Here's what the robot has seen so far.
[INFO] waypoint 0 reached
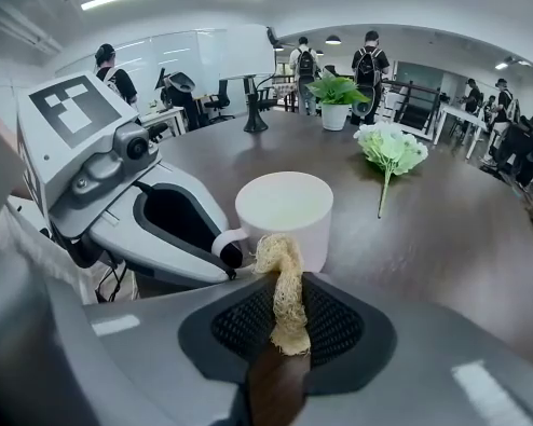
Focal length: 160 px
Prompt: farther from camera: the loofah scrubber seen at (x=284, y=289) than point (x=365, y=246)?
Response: no

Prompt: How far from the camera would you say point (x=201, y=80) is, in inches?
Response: about 121.8 inches

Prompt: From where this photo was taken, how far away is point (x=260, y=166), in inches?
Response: about 14.2 inches

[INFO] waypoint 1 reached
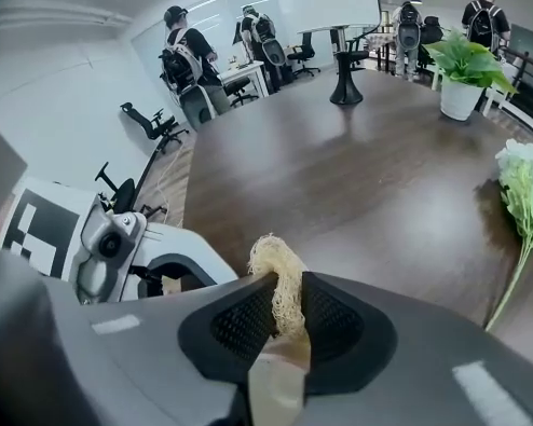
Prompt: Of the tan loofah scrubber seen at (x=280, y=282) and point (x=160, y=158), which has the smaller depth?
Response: the tan loofah scrubber seen at (x=280, y=282)

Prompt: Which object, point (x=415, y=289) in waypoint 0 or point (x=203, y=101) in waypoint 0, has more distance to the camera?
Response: point (x=203, y=101) in waypoint 0

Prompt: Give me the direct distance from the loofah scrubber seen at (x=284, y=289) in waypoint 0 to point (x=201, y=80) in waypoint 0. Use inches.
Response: about 182.3 inches

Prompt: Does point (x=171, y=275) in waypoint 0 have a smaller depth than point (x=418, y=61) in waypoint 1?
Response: yes

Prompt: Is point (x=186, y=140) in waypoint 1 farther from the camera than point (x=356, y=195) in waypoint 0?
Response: yes

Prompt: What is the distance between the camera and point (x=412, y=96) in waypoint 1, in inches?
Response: about 10.9 inches

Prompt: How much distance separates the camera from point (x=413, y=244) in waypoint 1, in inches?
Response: about 5.6 inches

